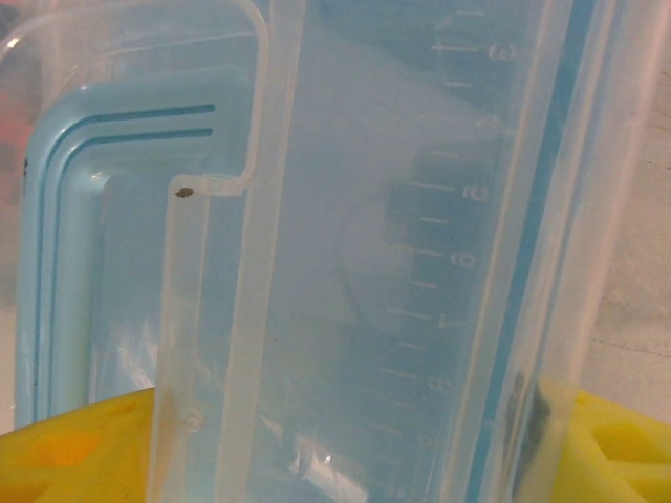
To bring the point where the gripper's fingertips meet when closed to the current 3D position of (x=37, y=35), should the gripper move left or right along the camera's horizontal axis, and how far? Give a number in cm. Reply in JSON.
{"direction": "left", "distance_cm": 16.5}

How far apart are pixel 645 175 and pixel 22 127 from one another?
1.033ft

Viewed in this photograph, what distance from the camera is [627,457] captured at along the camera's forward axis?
0.208ft

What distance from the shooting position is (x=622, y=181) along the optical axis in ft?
0.539

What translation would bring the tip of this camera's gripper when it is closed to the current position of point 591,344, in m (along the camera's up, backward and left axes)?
(-0.004, -0.081, -0.110)

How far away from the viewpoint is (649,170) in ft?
0.530

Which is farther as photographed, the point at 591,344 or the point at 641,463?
the point at 591,344

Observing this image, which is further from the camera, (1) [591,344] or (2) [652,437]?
(1) [591,344]

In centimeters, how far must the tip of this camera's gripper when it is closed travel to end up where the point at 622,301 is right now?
14.2

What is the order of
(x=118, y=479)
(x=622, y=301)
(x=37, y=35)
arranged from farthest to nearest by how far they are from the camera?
1. (x=37, y=35)
2. (x=622, y=301)
3. (x=118, y=479)

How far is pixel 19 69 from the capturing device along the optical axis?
233 mm

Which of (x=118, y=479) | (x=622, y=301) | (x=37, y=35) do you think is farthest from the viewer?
(x=37, y=35)

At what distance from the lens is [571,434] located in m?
0.068

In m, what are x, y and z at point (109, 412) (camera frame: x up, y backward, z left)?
(-0.030, -0.076, 0.041)

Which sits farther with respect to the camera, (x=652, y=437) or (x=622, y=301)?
(x=622, y=301)

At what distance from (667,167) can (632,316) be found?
0.061 meters

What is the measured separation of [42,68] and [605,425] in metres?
0.294

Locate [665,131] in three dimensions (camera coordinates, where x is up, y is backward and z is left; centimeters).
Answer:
(4.7, -15.9, -13.0)

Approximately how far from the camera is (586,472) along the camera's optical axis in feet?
0.191

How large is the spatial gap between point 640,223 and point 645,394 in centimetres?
7.2

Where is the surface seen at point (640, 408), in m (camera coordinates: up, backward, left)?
(-0.065, -0.172, -0.130)

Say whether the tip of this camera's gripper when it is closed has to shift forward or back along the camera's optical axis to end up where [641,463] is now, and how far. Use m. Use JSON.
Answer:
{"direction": "back", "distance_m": 0.033}

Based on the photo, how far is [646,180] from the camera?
0.532ft

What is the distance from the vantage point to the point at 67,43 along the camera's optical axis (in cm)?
22.3

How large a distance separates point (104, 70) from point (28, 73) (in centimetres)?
5.3

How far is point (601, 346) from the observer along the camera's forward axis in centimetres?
17.3
